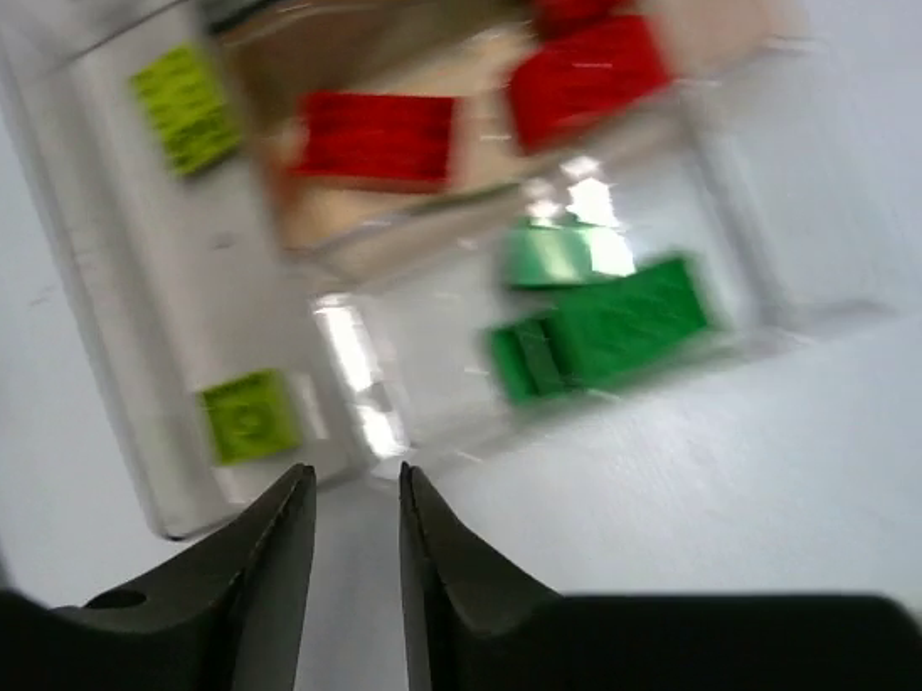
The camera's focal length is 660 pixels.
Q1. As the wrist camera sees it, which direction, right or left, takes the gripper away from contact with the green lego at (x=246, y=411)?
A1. right

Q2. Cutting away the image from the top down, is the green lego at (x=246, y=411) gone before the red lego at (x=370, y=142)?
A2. no

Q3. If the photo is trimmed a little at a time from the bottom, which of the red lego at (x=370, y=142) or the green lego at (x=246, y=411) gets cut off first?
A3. the green lego

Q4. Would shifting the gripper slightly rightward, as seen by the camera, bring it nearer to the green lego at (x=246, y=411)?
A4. no

